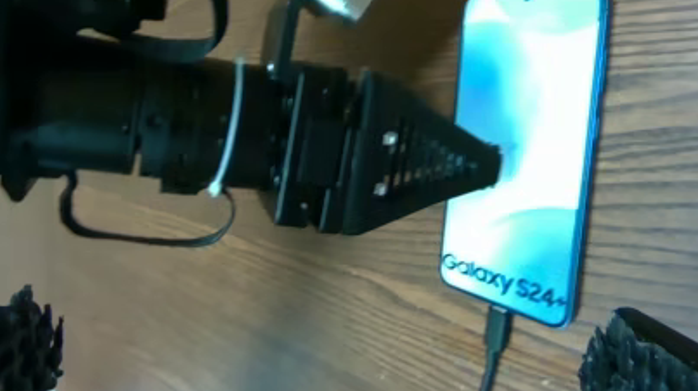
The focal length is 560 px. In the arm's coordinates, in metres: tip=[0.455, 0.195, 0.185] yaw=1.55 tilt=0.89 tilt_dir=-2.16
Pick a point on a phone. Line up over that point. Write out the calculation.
Phone: at (534, 28)
Spot straight below the gripper: (681, 219)
Gap right in the picture ≈ -0.060 m
Gap up in the picture ≈ 0.085 m
Picture right, in the arm's axes = (cos(yaw), sin(yaw)) = (cos(1.55), sin(1.55)) = (0.021, 1.000)
Picture up, in the arm's axes = (-sin(yaw), cos(yaw)) = (-1.000, 0.021)
Move = gap right · picture right + gap up · picture up = -0.060 · (0.021, 1.000) + 0.085 · (-1.000, 0.021) = (-0.086, -0.058) m
Goal = tip + move = (0.455, 0.195) + (-0.086, -0.058) = (0.369, 0.137) m
Length of the move = √((-0.086)² + (-0.058)²) = 0.104 m
Lined up before the move (within 0.02 m)? 0.104 ≥ 0.02, so no
